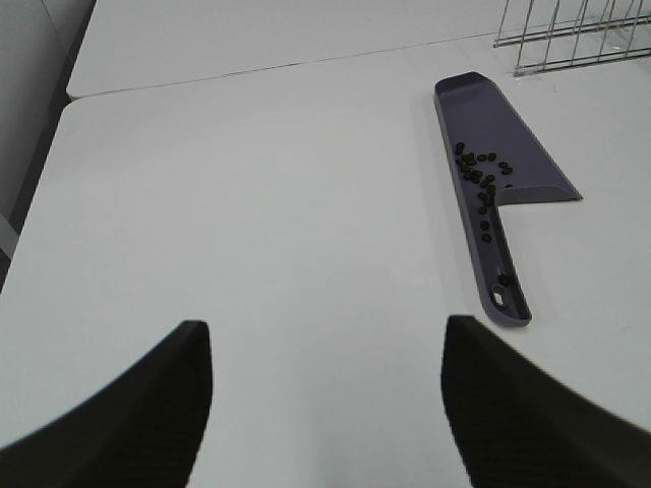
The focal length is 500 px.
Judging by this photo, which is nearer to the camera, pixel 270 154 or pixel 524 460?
pixel 524 460

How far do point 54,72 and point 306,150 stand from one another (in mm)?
467

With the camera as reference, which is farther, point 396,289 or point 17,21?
point 17,21

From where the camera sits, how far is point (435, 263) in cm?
44.7

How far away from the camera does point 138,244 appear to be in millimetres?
498

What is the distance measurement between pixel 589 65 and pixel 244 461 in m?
0.588

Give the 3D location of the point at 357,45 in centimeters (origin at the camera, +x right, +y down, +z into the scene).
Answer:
(4.7, -24.6, 70.2)

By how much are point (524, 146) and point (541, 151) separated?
0.018 metres

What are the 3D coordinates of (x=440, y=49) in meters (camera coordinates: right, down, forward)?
(0.157, -0.231, 0.675)

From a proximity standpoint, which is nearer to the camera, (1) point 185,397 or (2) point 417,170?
(1) point 185,397

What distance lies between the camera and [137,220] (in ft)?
1.703

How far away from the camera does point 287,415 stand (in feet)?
1.221

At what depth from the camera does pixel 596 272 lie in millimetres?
425

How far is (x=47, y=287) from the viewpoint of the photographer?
0.474m

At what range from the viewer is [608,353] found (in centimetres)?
37.8

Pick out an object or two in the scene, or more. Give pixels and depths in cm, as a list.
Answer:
- dustpan (498,173): 50.8 cm

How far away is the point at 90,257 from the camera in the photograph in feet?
1.617

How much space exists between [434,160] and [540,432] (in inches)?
18.93
